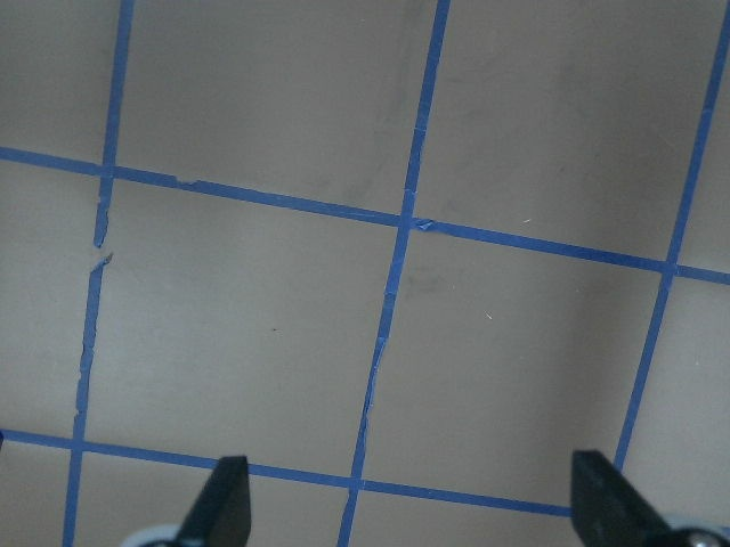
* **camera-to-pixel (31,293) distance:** 43.5 centimetres.
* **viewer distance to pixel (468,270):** 45.3 centimetres.
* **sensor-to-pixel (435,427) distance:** 47.4 centimetres.
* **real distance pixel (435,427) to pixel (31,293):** 36.1 centimetres.
